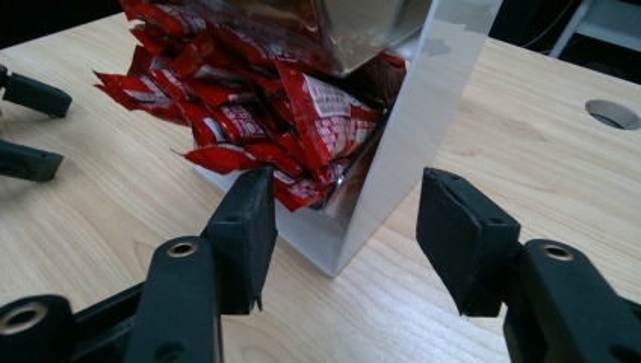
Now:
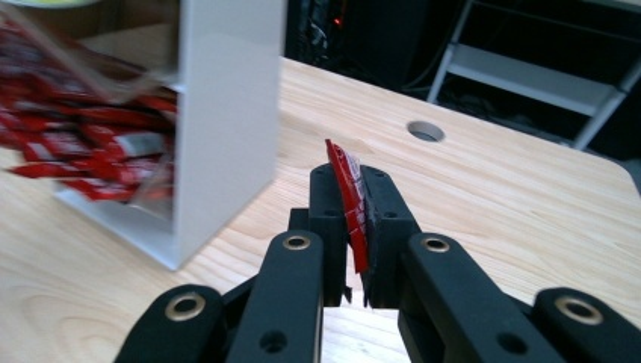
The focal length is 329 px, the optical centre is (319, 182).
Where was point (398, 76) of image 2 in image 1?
[512, 37]
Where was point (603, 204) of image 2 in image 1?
out of view
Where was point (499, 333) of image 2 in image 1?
on the gripper
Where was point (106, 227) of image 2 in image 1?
hidden
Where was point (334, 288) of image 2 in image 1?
on the gripper
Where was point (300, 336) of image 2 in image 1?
on the gripper
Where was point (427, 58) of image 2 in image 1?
[550, 15]
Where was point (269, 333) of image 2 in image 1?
on the gripper
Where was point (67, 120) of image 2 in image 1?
[243, 91]
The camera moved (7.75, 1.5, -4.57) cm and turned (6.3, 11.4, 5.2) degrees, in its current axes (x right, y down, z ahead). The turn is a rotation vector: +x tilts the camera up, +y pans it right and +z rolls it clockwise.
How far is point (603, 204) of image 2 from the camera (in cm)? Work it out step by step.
In image 1: out of view, so can't triangulate
Depth ≈ 35.8 cm
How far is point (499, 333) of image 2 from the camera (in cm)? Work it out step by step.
In image 1: it moves with the camera, so can't triangulate
Depth ≈ 5.0 cm
